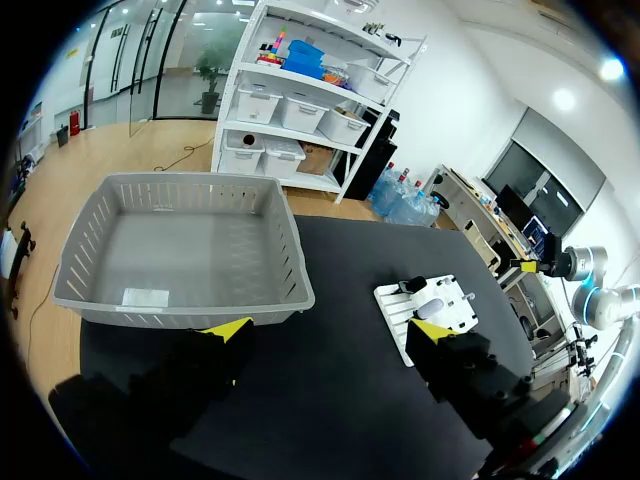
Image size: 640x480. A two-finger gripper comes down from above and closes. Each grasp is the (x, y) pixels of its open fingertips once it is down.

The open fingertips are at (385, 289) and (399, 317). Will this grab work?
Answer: No

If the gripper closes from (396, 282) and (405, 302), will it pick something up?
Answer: Yes

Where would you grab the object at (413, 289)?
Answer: [[399, 277], [414, 302]]

